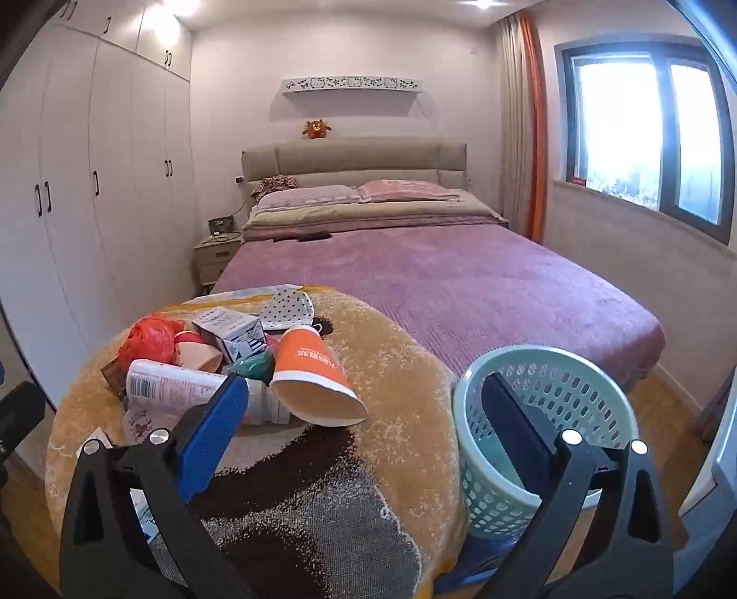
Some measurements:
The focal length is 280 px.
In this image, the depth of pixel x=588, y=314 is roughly 73.9 cm.
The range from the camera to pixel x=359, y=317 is 41.5 cm.
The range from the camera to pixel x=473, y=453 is 23.4 cm.
